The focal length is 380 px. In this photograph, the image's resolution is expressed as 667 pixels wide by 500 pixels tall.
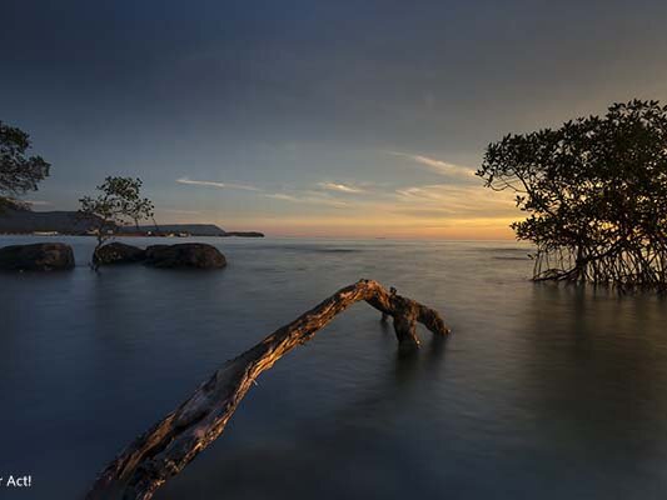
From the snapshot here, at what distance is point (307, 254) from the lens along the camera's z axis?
2341 inches

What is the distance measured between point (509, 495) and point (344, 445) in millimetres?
1802

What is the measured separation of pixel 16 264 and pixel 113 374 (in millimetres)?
25559

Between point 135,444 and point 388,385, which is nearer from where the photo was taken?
point 135,444

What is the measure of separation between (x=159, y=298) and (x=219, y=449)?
1356 cm

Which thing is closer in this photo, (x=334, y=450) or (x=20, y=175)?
(x=334, y=450)

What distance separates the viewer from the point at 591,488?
3362 millimetres

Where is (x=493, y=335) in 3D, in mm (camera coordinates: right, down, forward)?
(4356, 2322, 9719)

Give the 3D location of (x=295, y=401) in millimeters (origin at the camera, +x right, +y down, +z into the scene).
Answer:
(-522, 2282, 5739)

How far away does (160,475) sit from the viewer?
125 inches

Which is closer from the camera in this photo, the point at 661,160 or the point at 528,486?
the point at 528,486

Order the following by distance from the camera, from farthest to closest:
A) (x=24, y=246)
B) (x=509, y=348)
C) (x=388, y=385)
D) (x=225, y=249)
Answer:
(x=225, y=249) → (x=24, y=246) → (x=509, y=348) → (x=388, y=385)

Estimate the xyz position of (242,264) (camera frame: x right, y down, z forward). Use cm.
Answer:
(-822, 137, 3627)

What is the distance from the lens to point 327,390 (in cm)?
617

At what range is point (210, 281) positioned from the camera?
73.9 feet

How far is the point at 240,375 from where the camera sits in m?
4.12

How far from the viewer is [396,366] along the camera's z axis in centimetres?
716

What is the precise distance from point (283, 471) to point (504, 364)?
17.3 feet

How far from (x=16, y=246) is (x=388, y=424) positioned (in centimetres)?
3241

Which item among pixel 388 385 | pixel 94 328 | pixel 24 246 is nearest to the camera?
pixel 388 385

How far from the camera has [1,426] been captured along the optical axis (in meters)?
5.23

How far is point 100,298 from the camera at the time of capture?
16570mm

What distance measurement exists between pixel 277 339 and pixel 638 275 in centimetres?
2061
